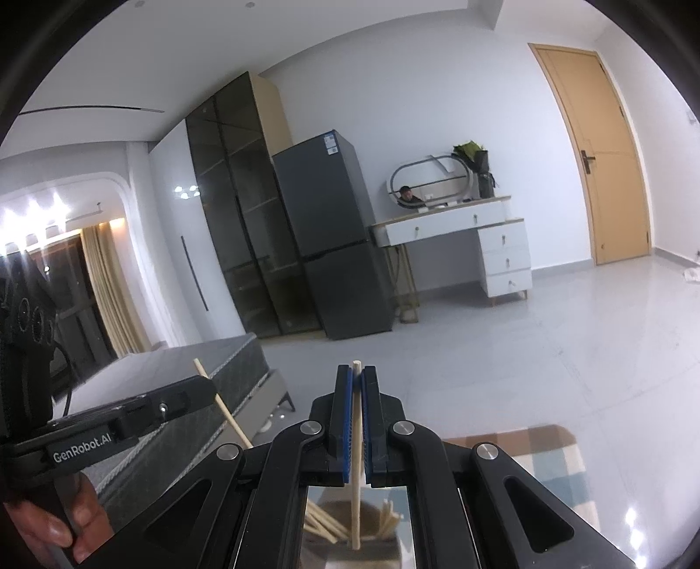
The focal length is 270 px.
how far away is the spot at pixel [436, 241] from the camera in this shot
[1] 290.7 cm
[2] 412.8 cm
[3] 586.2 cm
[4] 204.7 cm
[4] 204.7 cm
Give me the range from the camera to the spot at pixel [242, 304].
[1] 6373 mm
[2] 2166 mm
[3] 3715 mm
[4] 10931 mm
[2] 2166 mm
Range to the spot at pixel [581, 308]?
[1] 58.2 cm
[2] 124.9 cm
[2] 124.9 cm
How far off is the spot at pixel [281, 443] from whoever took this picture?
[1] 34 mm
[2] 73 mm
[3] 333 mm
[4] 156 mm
[2] 73 mm
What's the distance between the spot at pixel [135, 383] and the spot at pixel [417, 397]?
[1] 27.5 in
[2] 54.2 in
[2] 54.2 in
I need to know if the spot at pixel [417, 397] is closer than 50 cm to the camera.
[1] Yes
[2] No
[2] No
